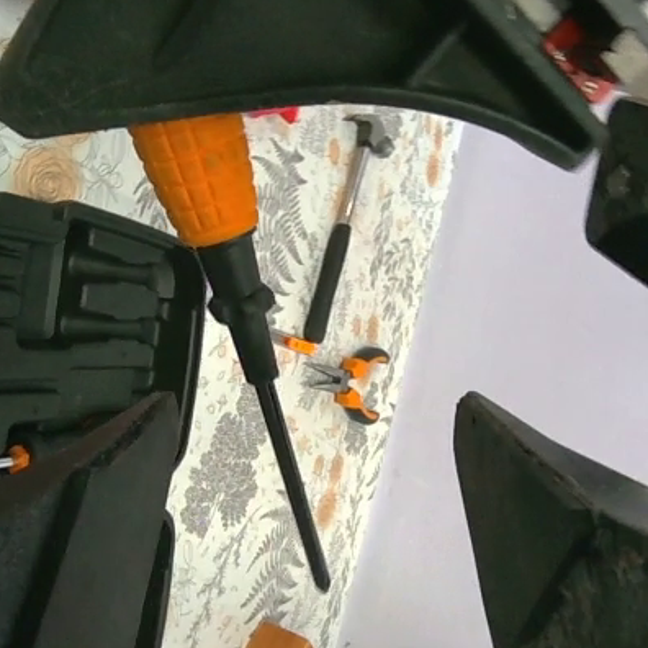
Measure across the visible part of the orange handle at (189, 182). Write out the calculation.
Physical size ~ 2.3 cm
Opposite edges: (154, 189), (252, 170)
Size in the image = sqrt((252 - 154)**2 + (189 - 170)**2) = 100 px
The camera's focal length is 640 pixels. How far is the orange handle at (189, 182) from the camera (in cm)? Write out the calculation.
Depth = focal length * physical size / size in the image = 640 * 2.3 / 100 = 14.7 cm
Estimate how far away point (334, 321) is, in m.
0.591
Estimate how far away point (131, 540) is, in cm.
11.5
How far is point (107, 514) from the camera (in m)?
0.102
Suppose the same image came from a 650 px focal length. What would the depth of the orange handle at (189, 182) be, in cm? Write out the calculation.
Depth = focal length * physical size / size in the image = 650 * 2.3 / 100 = 14.9 cm
